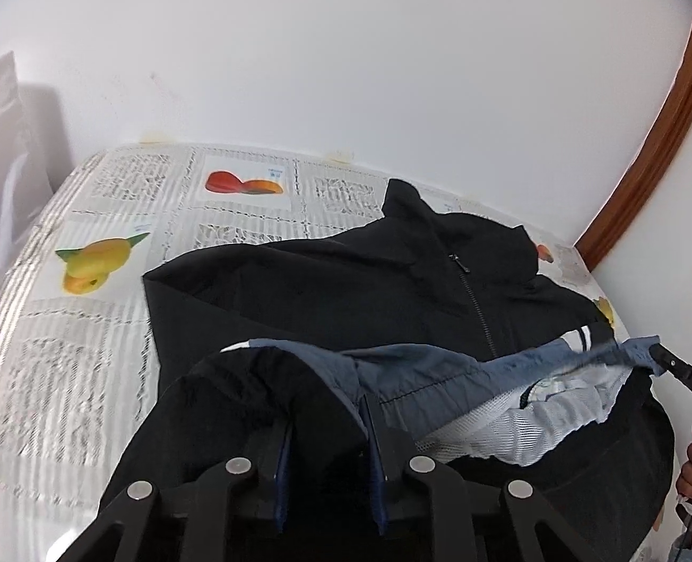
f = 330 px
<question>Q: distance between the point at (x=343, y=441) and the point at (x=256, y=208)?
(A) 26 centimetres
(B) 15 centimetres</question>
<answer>(A) 26 centimetres</answer>
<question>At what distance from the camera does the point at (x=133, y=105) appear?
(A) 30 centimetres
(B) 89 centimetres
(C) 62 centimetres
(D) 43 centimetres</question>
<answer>(A) 30 centimetres</answer>
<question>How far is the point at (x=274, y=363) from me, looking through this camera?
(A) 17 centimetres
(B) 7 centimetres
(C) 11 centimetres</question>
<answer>(C) 11 centimetres</answer>
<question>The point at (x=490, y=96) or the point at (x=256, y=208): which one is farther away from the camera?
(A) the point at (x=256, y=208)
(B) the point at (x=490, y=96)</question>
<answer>(B) the point at (x=490, y=96)</answer>
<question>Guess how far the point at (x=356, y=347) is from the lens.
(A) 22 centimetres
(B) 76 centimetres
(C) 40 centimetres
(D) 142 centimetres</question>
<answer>(A) 22 centimetres</answer>
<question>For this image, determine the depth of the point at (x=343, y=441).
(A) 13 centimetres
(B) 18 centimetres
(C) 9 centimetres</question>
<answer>(C) 9 centimetres</answer>
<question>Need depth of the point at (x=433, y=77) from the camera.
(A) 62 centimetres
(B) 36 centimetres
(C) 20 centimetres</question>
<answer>(B) 36 centimetres</answer>
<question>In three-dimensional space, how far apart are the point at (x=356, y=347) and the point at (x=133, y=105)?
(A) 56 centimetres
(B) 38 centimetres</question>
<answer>(B) 38 centimetres</answer>
